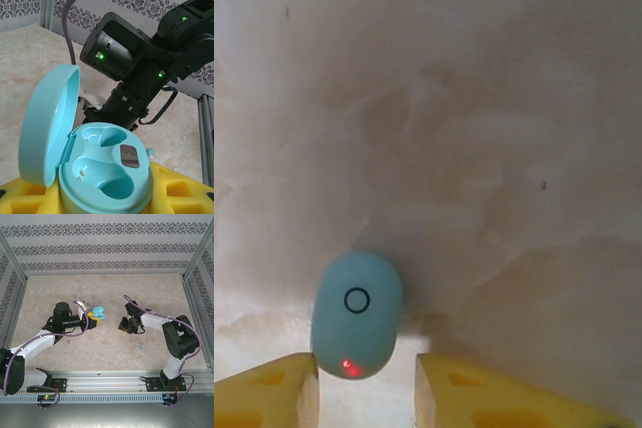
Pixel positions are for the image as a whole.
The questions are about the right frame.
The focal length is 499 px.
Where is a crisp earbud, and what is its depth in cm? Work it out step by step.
Position in the image: (357, 317)
Edges: (342, 378), (370, 253)
Apparent span = √((370 - 342)² + (378 - 253)²) = 128 px
Real span ≈ 2.2 cm
Depth = focal length · real span / apparent span = 499 · 2.2 / 128 = 8.6 cm
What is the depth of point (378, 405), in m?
0.10
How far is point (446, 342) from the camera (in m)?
0.09
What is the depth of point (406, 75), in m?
0.08
